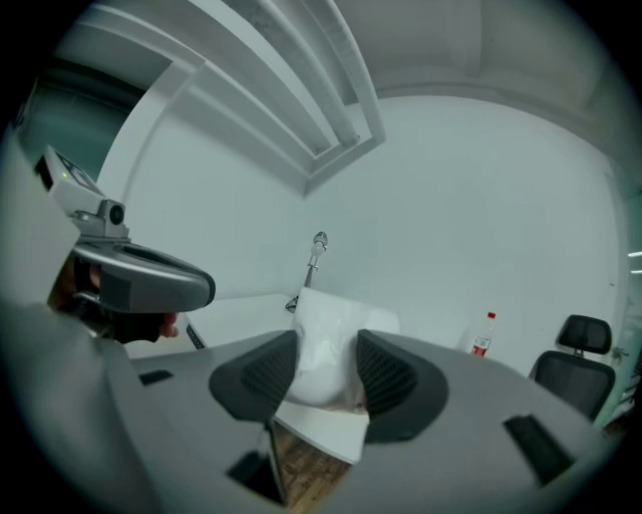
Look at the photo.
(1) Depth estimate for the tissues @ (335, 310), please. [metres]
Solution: The tissues @ (335, 310) sits 0.121 metres from the camera.
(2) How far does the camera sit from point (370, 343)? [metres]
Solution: Looking through the camera, point (370, 343) is about 0.094 metres away.
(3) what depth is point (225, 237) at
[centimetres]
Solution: From the viewpoint of this photo, point (225, 237) is 66.3 centimetres away.
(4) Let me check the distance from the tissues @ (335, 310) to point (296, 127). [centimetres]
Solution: The tissues @ (335, 310) and point (296, 127) sit about 119.5 centimetres from each other.
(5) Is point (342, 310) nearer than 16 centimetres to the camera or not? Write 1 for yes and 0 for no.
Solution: 1
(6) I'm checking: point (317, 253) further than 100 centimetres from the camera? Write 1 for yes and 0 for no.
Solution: 0
